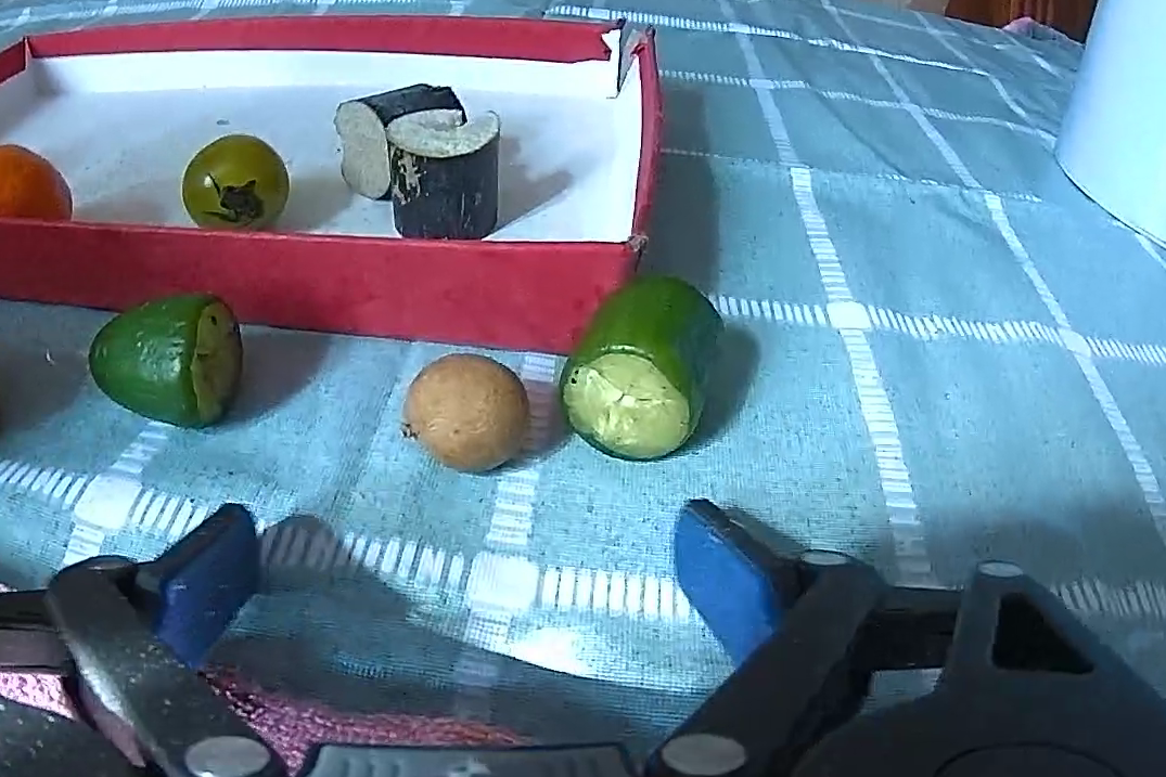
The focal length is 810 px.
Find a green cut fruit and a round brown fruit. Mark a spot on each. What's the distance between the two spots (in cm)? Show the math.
Green cut fruit: pixel (635, 378), depth ≈ 17.0 cm
Round brown fruit: pixel (465, 408), depth ≈ 16.9 cm
Difference across the image ≈ 3.6 cm
Depth difference = 17.0 − 16.9 = 0.1 cm
Straight-line distance = √(difference across the image² + depth difference²) = √(3.6² + 0.1²) = 3.6 cm
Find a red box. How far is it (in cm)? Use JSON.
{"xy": [123, 104], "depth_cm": 36.0}
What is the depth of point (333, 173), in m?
0.295
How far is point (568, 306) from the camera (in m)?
0.198
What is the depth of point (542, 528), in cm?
16.7
